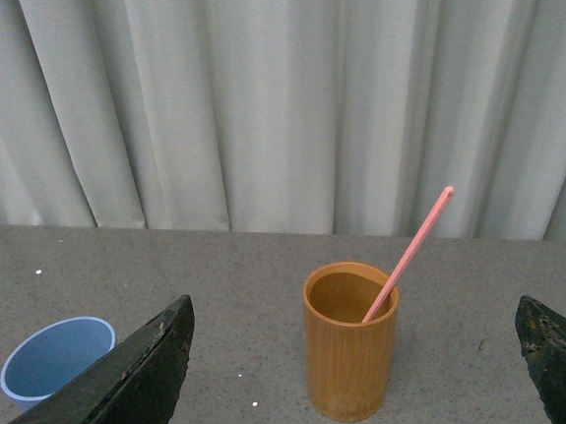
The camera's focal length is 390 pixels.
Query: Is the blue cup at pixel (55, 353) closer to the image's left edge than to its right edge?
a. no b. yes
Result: b
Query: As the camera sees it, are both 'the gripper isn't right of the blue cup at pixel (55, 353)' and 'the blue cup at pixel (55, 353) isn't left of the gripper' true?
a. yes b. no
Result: b
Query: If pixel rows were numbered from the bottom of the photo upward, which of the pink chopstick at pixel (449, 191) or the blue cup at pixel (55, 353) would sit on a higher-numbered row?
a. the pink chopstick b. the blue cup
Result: a
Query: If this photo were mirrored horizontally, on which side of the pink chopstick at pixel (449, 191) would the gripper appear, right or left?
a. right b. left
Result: a
